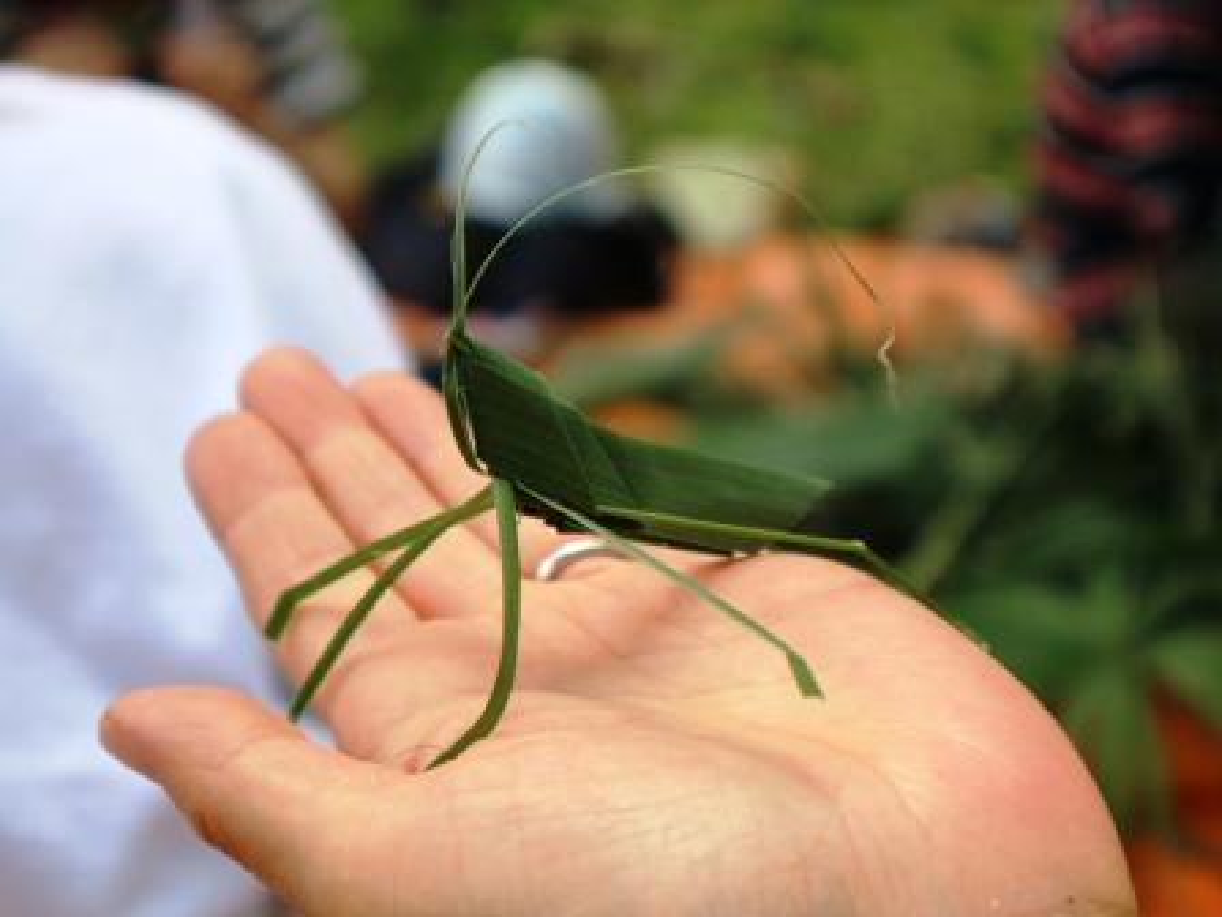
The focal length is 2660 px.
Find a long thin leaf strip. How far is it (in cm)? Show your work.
Pixel: (778, 541)
Opposite edges: (604, 508), (926, 599)
Size in the image = sqrt((926 - 604)**2 + (599 - 508)**2) = 335 px
True size ~ 5.9 cm
Distance from the camera = focal length * true size / size in the image = 2660 * 5.9 / 335 = 46.8 cm
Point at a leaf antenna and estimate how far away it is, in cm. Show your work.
Pixel: (675, 167)
Opposite edges: (462, 206), (893, 309)
Size in the image = sqrt((893 - 462)**2 + (309 - 206)**2) = 443 px
True size ~ 7.4 cm
Distance from the camera = focal length * true size / size in the image = 2660 * 7.4 / 443 = 44.4 cm
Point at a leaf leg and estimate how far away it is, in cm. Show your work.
Pixel: (696, 590)
Opposite edges: (527, 489), (822, 694)
Size in the image = sqrt((822 - 527)**2 + (694 - 489)**2) = 359 px
True size ~ 5.8 cm
Distance from the camera = focal length * true size / size in the image = 2660 * 5.8 / 359 = 43.0 cm
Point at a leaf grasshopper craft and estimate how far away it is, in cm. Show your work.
Pixel: (576, 492)
Opposite edges: (287, 590), (898, 574)
Size in the image = sqrt((898 - 287)**2 + (590 - 574)**2) = 611 px
True size ~ 10.6 cm
Distance from the camera = focal length * true size / size in the image = 2660 * 10.6 / 611 = 46.1 cm
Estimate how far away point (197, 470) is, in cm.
51.5
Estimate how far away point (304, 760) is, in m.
0.43
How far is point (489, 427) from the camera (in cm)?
44.8
